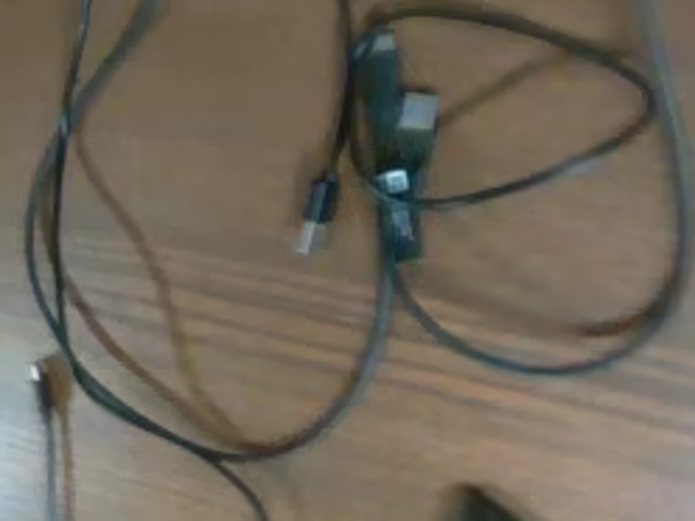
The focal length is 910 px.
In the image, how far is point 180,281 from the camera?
378 mm

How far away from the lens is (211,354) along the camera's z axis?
38.0cm

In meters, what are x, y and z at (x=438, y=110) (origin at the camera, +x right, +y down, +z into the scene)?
(0.032, -0.055, 0.344)

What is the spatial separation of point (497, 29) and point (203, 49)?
0.113 m

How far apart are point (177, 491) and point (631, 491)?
0.577 ft

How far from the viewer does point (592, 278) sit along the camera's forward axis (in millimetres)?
341

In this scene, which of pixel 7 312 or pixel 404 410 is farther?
pixel 7 312

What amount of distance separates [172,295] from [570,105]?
0.171 metres

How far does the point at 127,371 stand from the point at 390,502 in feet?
0.396

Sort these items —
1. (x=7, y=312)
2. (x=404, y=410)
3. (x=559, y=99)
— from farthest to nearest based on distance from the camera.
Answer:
1. (x=7, y=312)
2. (x=404, y=410)
3. (x=559, y=99)

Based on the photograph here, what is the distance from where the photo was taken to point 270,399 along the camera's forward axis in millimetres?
376

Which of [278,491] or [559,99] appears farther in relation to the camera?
[278,491]

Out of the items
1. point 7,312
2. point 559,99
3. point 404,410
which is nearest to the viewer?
point 559,99

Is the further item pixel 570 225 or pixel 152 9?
pixel 152 9

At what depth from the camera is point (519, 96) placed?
0.337m

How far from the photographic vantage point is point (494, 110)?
1.116 feet

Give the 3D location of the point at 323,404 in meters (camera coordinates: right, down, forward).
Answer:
(-0.011, 0.057, 0.371)

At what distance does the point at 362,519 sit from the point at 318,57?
7.16 inches

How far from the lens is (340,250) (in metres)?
0.361

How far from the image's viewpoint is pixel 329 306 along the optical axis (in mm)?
365

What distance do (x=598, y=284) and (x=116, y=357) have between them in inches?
7.67

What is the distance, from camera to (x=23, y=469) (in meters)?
0.410

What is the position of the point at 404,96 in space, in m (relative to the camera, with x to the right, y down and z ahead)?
(0.020, -0.061, 0.344)
